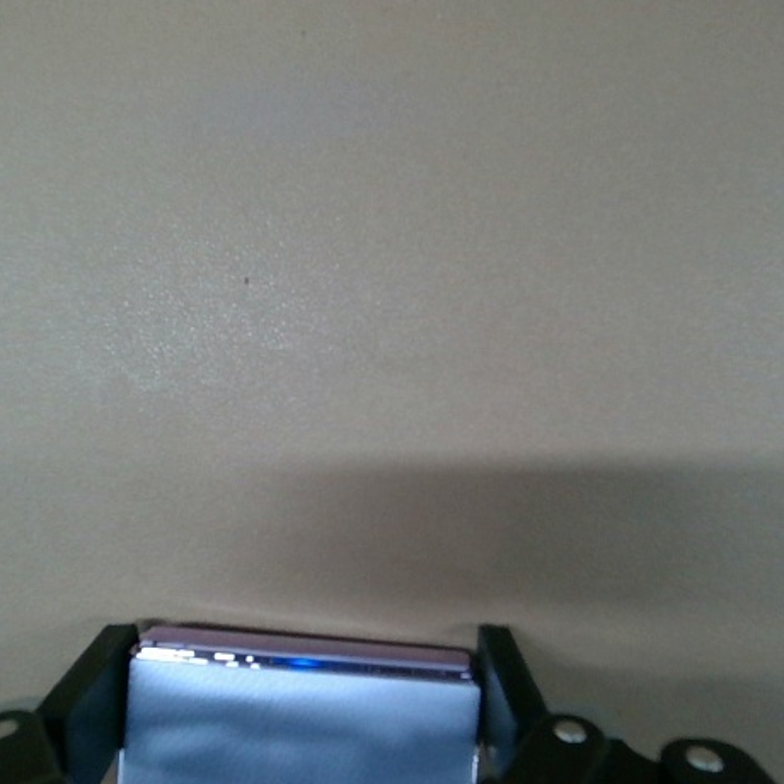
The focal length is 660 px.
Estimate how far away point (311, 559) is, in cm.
15.3
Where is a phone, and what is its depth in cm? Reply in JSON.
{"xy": [247, 725], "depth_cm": 13.8}
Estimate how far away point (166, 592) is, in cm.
15.6
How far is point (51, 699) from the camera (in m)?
0.120
